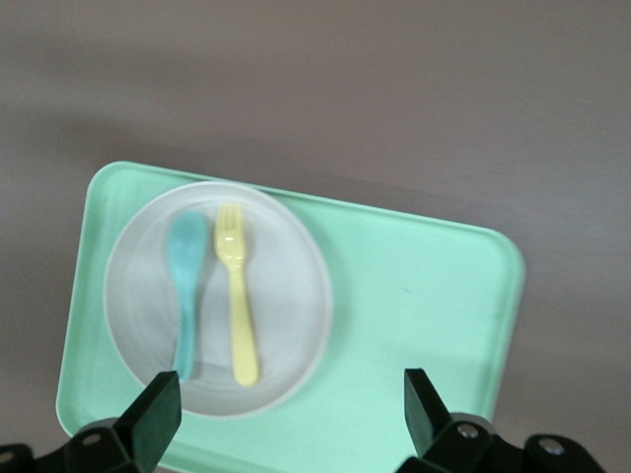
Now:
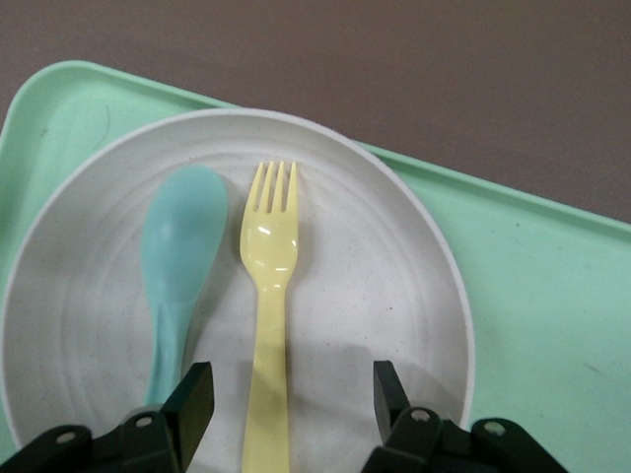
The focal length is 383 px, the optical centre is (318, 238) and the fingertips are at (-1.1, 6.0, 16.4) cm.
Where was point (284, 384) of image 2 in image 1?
[247, 317]
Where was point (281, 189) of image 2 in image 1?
[232, 217]
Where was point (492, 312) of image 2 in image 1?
[349, 266]
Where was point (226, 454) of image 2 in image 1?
[224, 357]
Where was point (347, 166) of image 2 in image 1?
[263, 202]
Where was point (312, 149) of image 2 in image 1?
[245, 195]
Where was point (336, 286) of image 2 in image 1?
[268, 263]
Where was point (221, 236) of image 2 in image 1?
[204, 244]
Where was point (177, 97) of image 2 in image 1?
[173, 174]
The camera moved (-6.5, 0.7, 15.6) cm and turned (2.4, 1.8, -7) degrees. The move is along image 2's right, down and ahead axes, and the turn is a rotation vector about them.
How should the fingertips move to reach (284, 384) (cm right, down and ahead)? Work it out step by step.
Same point in image 1: (247, 317)
Lens distortion: small
With the camera's turn undone = (247, 317) rotated by (-2.4, -1.8, 7) degrees = (224, 324)
Parallax in x = 224 - 284 = -60 px
Pixels from centre = 224 - 318 = -94 px
Depth = (focal length * move right - pixels from centre * move ahead) / parallax = (383 * (-6.5) - (-94) * 15.6) / (-60) = (-2489.5 - (-1466.4)) / (-60) = -1023.1 / (-60) = 17.1 cm
Right of the camera = (x - centre x) * depth / focal length = (284 - 318) * 17.1 / 383 = -1.5 cm
Down from the camera = (y - centre y) * depth / focal length = (384 - 238) * 17.1 / 383 = 6.5 cm
From the fingertips = (right, down, depth) - fingertips = (-1.5, 6.5, 17.1) - (-1.1, 6.0, 16.4) = (-0.4, 0.5, 0.7) cm
Between the fingers? maybe
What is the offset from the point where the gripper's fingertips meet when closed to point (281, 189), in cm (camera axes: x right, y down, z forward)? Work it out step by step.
Same point in image 1: (232, 217)
Lens distortion: small
With the camera's turn undone = (232, 217) rotated by (-2.4, -1.8, 7) degrees = (222, 222)
Parallax in x = 222 - 281 = -59 px
Pixels from centre = 222 - 318 = -96 px
Depth = (focal length * move right - pixels from centre * move ahead) / parallax = (383 * (-6.5) - (-96) * 15.6) / (-59) = (-2489.5 - (-1497.6)) / (-59) = -991.9 / (-59) = 16.8 cm
Right of the camera = (x - centre x) * depth / focal length = (281 - 318) * 16.8 / 383 = -1.6 cm
Down from the camera = (y - centre y) * depth / focal length = (189 - 238) * 16.8 / 383 = -2.1 cm
From the fingertips = (right, down, depth) - fingertips = (-1.6, -2.1, 16.8) - (-1.1, 6.0, 16.4) = (-0.5, -8.1, 0.4) cm
Between the fingers? no
